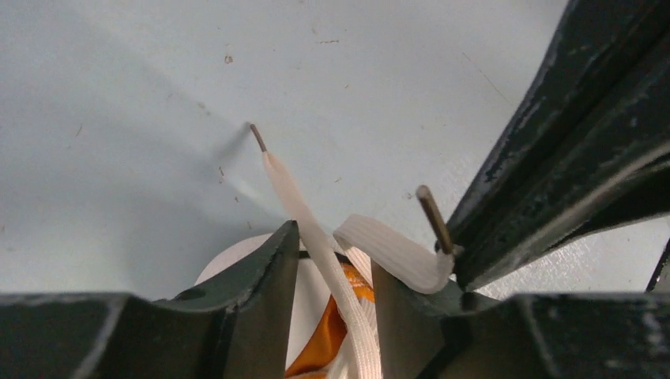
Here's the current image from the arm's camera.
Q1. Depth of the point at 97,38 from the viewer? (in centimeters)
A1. I'd say 14.8 centimeters.

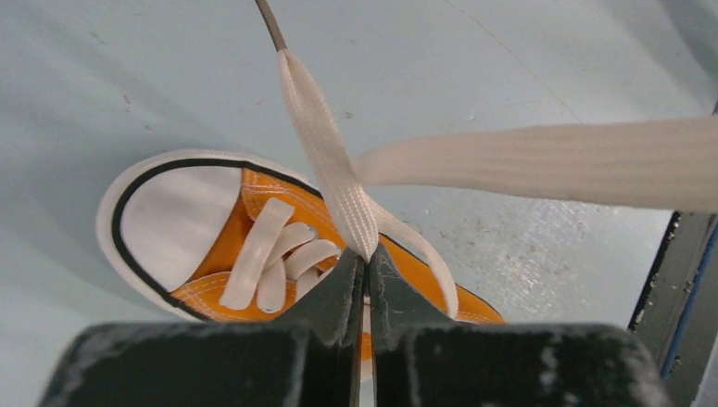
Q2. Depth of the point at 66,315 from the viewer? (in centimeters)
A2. I'd say 19.6 centimeters.

